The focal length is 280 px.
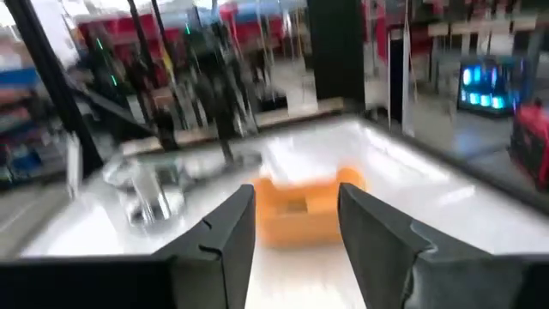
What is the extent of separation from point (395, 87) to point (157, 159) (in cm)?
290.4

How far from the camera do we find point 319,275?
1.033 ft

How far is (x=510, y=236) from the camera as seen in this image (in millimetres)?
320

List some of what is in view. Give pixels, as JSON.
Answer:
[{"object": "yellow tray", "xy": [299, 210]}]

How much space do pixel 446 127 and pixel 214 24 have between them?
11.092 ft

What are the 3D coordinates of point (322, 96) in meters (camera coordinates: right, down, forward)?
(0.507, -0.584, 2.824)

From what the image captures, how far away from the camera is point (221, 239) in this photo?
6.5 centimetres

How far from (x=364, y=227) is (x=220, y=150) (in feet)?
2.217

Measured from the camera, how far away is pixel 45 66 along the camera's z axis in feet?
2.067

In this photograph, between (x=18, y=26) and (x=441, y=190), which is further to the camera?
(x=18, y=26)

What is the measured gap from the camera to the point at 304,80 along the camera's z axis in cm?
408.7

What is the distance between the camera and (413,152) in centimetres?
55.2

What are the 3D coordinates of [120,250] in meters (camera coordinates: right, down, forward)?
(-0.228, 0.143, 0.420)

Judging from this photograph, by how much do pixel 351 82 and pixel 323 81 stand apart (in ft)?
0.888

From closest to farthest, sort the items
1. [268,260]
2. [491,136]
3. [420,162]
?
1. [268,260]
2. [420,162]
3. [491,136]

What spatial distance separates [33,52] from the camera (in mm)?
626

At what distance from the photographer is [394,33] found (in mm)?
2878

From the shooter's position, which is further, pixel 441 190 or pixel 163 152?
pixel 163 152
